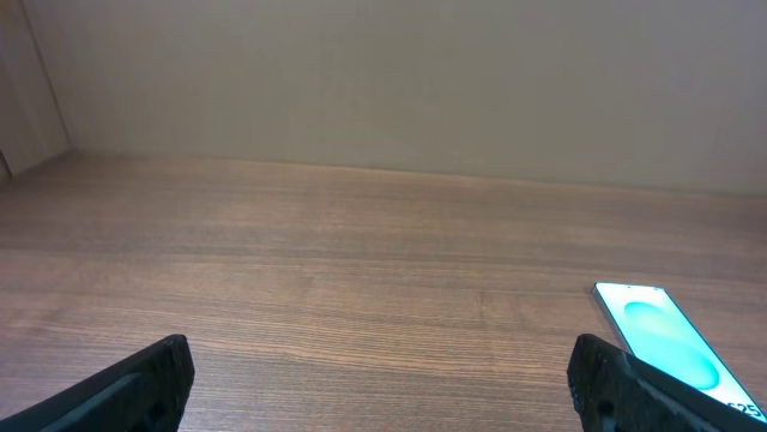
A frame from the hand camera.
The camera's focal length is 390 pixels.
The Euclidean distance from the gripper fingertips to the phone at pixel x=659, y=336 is 34.0 centimeters.
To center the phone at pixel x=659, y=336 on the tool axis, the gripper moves 23.7 centimeters to the right and 16.4 centimeters down.
